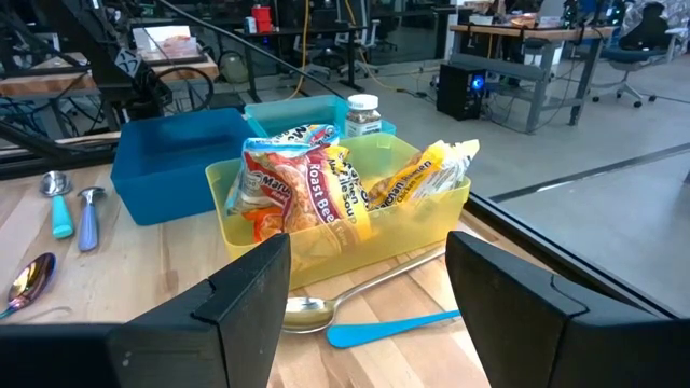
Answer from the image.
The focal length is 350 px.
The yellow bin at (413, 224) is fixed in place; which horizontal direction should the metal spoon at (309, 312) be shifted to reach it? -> right
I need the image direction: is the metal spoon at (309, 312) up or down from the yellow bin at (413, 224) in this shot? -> down
